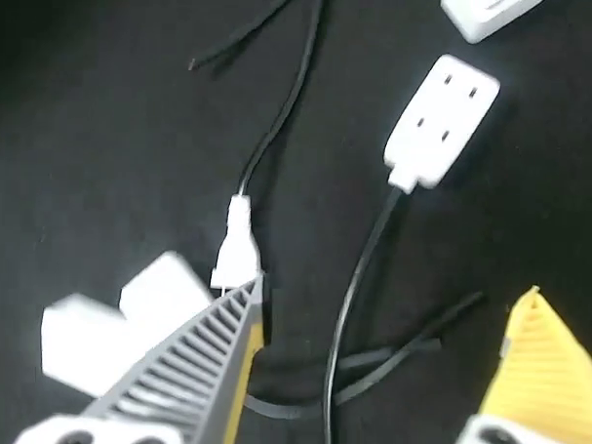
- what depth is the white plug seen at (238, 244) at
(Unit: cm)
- 19.8 cm.
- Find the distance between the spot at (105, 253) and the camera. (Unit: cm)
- 22.4 cm.
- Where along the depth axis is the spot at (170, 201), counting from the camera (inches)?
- 8.8 in.
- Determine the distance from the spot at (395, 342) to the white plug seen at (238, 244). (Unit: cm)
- 8.1 cm.
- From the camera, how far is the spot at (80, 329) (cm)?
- 19.8 cm.
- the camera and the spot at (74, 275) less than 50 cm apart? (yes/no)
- Yes.
